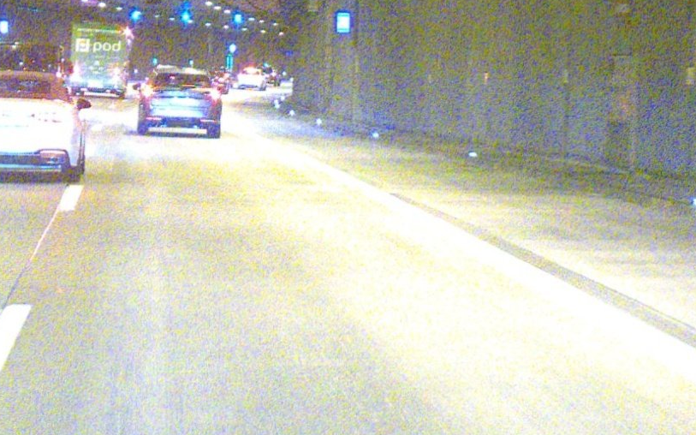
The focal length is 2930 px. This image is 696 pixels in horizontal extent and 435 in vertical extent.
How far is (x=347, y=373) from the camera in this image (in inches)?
583

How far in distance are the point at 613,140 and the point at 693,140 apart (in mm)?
6265

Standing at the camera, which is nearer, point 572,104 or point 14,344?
point 14,344

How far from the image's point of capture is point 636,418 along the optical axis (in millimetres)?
13204

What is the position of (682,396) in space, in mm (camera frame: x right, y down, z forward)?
(1577, 840, 13950)

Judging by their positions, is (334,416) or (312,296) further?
(312,296)

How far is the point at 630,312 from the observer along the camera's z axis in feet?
62.0

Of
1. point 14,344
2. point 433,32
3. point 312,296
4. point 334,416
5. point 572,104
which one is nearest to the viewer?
point 334,416

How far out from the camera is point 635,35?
41.3 meters

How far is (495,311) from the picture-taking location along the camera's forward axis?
18.7 m

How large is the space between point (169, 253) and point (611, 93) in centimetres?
2026

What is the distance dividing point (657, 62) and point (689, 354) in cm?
2391

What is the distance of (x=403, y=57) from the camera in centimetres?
7937

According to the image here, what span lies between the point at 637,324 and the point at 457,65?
47542mm

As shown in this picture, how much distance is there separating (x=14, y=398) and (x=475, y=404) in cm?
215

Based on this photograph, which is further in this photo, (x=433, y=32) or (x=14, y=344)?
(x=433, y=32)

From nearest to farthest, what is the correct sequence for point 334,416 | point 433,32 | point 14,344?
1. point 334,416
2. point 14,344
3. point 433,32

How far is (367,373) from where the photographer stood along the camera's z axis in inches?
583

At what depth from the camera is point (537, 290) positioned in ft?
67.4

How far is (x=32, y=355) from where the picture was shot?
51.3 feet

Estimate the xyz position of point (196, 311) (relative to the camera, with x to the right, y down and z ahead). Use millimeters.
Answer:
(-956, 584, 18484)

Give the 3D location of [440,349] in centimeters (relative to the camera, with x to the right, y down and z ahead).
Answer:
(51, 72, 1624)

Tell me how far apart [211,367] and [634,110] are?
87.9ft
